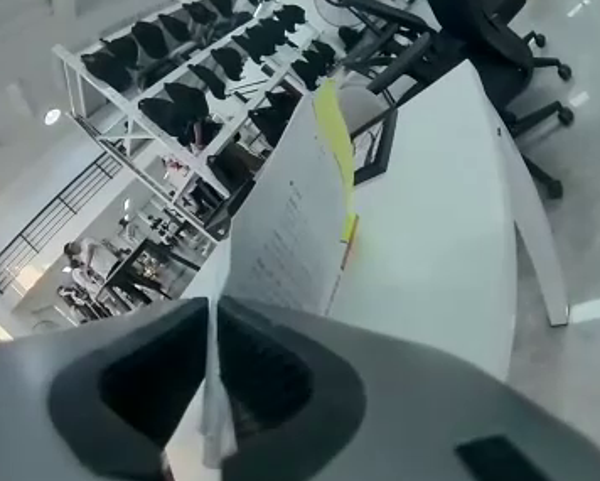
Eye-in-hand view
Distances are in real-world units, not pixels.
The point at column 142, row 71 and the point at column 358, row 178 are 1310 millimetres apart.
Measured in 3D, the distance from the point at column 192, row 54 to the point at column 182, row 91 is 628 millimetres.
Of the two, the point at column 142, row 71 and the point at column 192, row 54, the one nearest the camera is the point at column 142, row 71.
